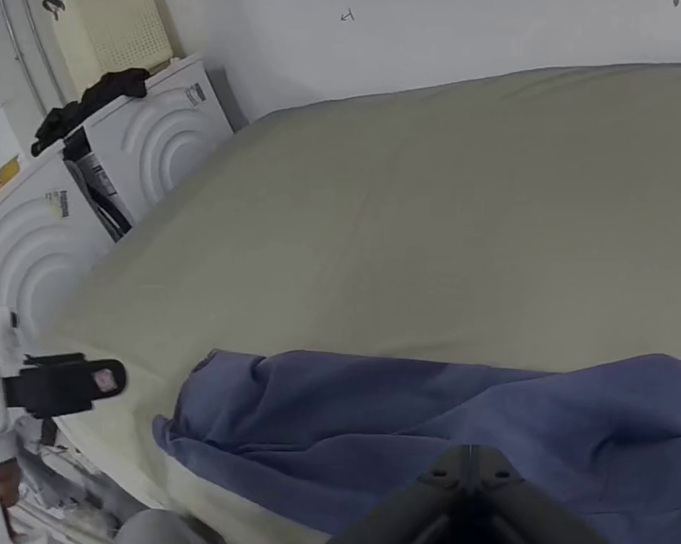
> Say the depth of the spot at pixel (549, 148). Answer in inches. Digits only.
22.4
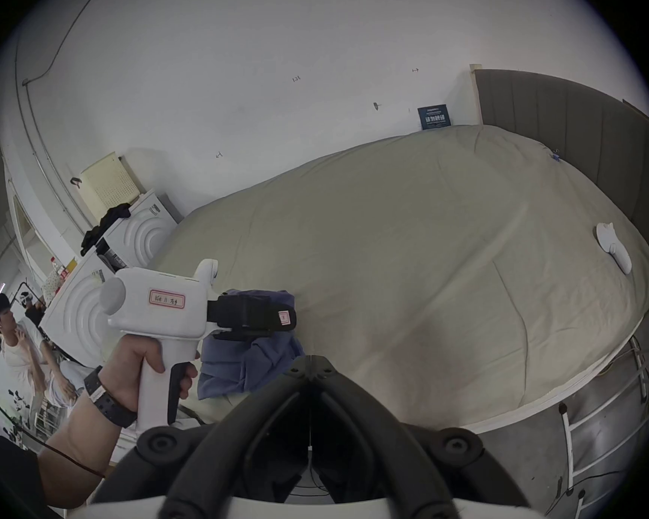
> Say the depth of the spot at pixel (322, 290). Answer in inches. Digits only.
15.5
